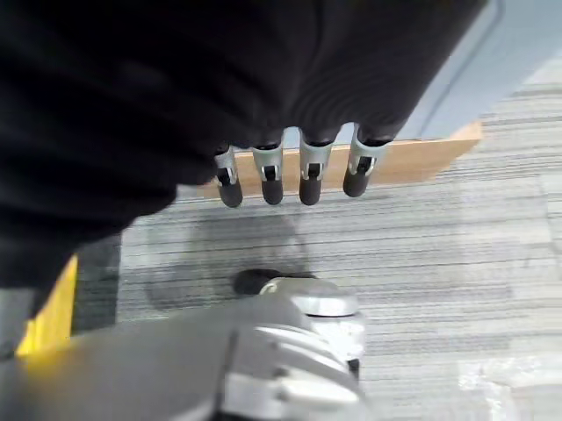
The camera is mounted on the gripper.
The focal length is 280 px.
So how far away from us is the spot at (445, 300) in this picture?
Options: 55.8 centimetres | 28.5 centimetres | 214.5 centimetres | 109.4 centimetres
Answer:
55.8 centimetres
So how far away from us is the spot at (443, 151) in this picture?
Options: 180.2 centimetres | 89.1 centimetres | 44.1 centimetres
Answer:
44.1 centimetres
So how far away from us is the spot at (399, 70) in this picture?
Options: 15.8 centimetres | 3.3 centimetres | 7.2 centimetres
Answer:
7.2 centimetres
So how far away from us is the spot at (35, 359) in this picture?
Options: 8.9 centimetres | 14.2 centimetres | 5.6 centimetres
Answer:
14.2 centimetres
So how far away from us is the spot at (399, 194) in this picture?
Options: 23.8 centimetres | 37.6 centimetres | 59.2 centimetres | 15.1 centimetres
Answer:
59.2 centimetres
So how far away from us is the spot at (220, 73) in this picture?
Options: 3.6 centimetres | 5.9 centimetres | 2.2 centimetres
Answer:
5.9 centimetres
